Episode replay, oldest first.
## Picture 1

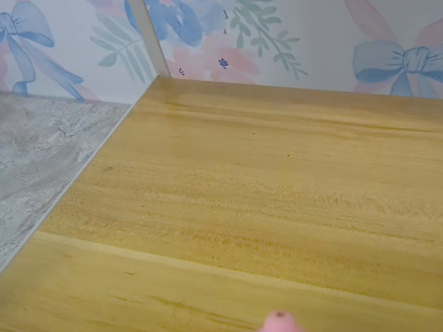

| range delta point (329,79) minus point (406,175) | 287 mm |
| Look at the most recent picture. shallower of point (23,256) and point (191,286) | Point (191,286) |
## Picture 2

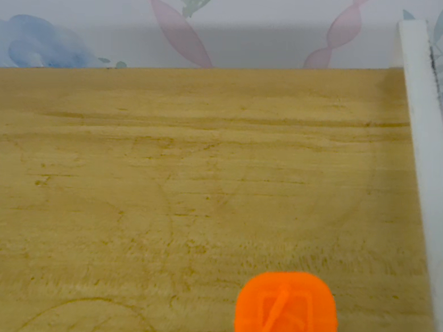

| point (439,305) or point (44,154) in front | Point (439,305) |
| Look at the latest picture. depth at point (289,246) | 138 mm |
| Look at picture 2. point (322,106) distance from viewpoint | 169 mm |
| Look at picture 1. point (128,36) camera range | 556 mm |
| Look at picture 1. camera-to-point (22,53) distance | 656 mm |
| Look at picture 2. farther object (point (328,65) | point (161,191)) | Point (328,65) |
